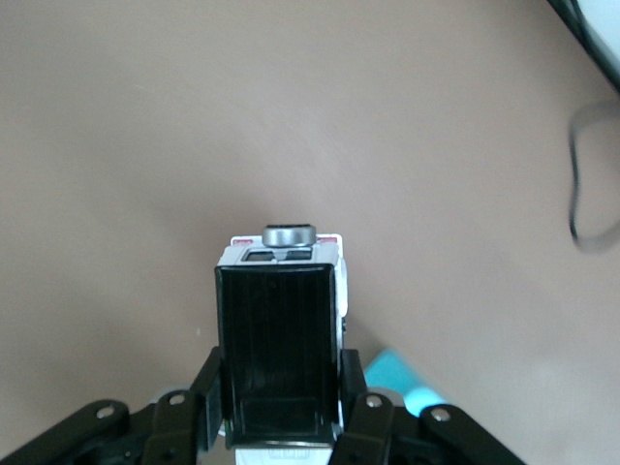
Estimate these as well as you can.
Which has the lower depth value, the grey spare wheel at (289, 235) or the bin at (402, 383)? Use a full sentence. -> Between the bin at (402, 383) and the grey spare wheel at (289, 235), the nearer to the camera turns out to be the grey spare wheel.
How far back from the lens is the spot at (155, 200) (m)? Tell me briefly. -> The spot at (155, 200) sits 0.351 m from the camera.
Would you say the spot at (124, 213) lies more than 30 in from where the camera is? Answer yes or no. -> no
